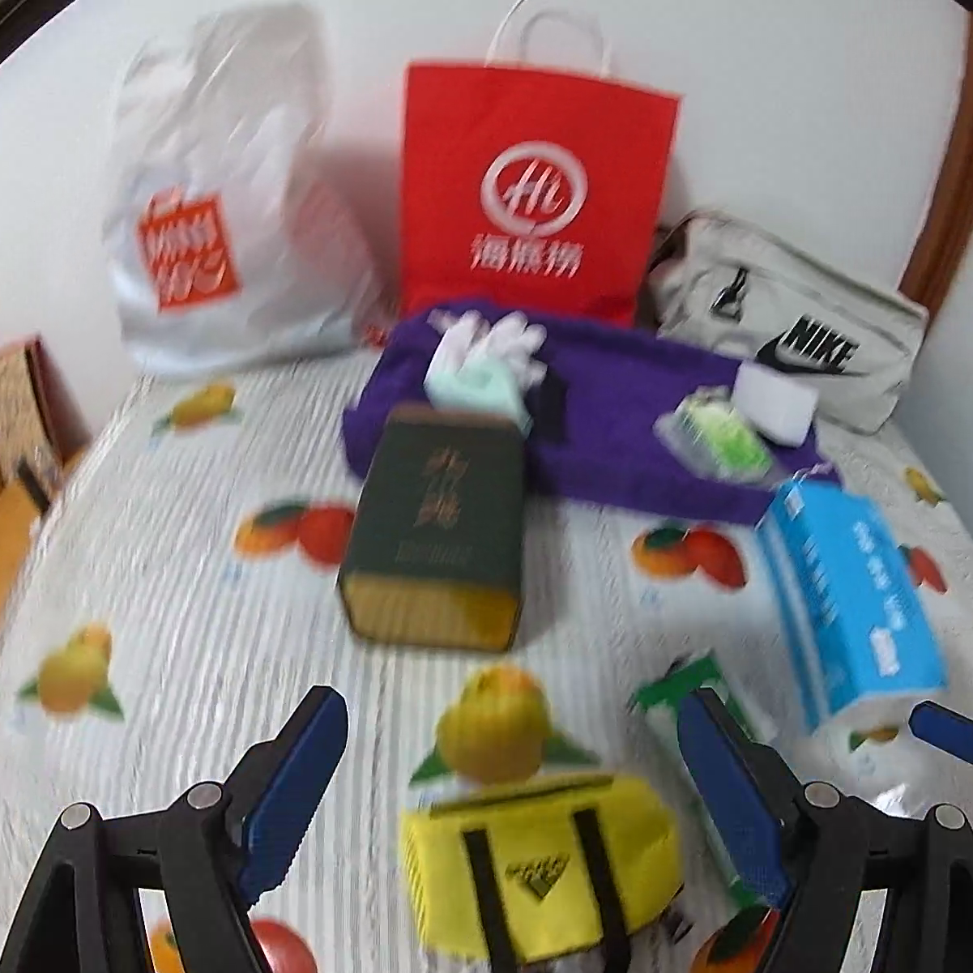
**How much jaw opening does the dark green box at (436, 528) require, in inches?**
3.0

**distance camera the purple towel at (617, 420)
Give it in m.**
0.386

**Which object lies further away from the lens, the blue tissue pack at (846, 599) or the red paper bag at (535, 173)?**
red paper bag

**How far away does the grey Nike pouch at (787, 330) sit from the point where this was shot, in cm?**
41.1

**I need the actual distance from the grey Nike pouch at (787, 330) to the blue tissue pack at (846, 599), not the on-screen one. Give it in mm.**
326

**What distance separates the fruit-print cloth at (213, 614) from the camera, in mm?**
242

